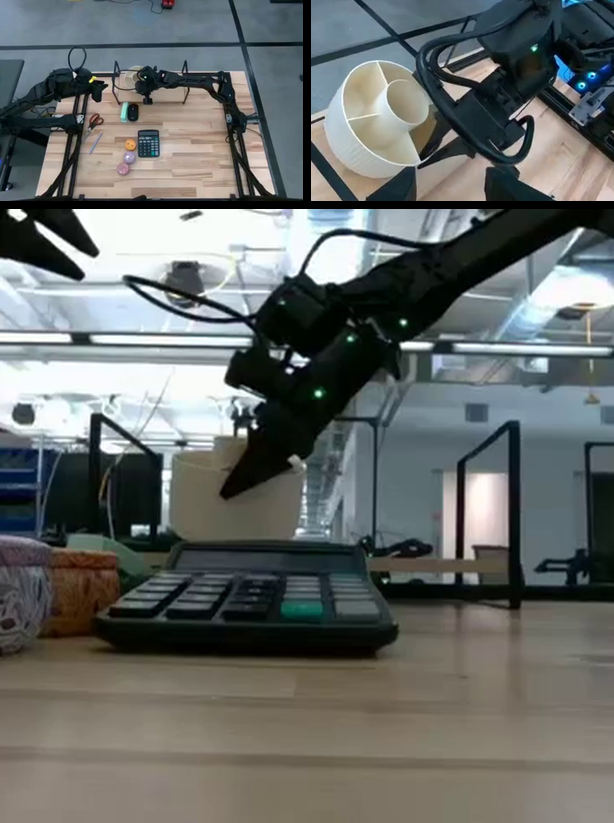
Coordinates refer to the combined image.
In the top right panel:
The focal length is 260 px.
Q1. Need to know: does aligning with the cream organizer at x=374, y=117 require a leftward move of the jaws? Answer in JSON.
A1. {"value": true}

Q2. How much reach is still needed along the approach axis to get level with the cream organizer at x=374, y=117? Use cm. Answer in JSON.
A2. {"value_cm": 22.9}

